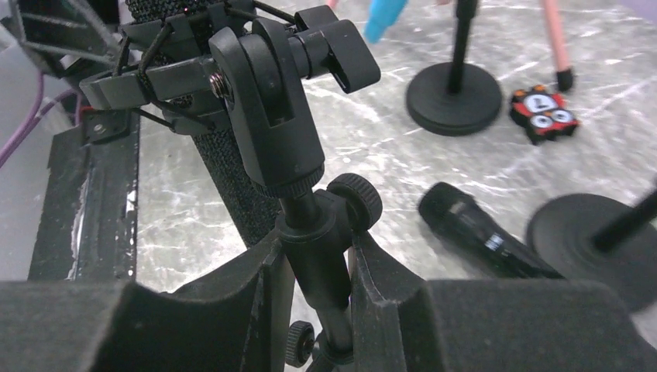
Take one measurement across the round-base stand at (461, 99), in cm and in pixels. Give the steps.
Physical size ~ 11.1 cm
Opposite edges: (406, 99), (502, 99)
Size in the image = 502 - 406 = 96 px
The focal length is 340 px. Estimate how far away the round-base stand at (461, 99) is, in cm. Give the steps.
Depth = focal length * physical size / size in the image = 340 * 11.1 / 96 = 39.3 cm
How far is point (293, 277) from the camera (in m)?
0.124
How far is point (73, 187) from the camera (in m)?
0.428
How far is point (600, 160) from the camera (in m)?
0.348
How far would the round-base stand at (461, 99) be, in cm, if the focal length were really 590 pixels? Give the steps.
Depth = focal length * physical size / size in the image = 590 * 11.1 / 96 = 68.2 cm
